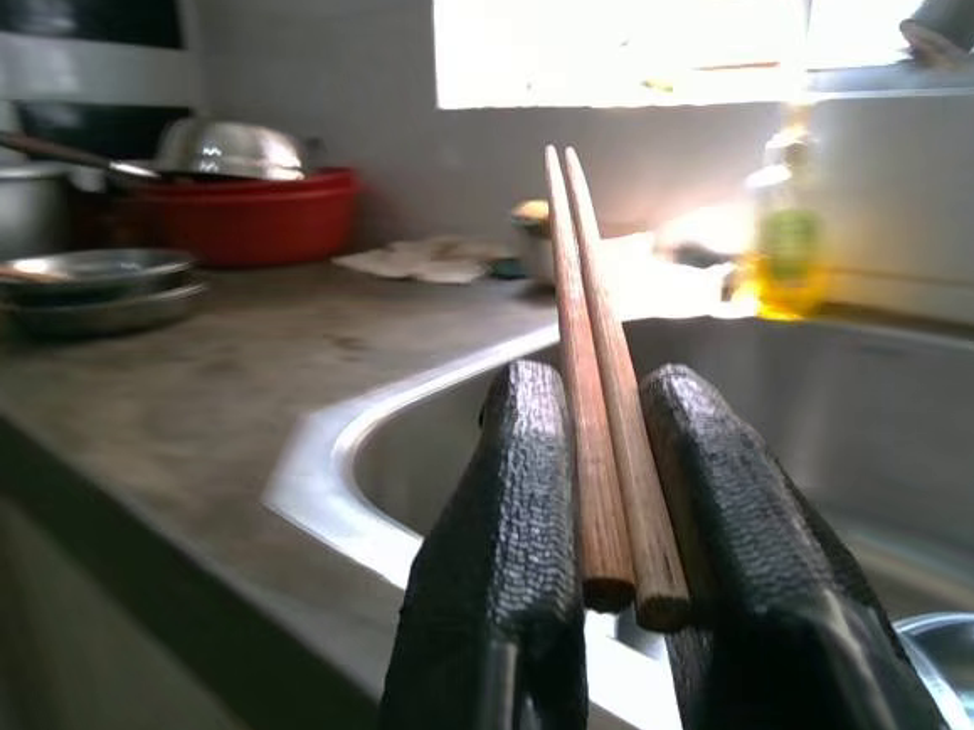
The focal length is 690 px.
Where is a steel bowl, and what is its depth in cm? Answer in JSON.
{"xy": [199, 147], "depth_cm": 85.2}
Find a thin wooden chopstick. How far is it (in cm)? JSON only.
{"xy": [603, 530], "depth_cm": 7.1}
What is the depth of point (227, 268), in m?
0.856
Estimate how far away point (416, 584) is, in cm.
6.2
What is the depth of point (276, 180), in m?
0.820
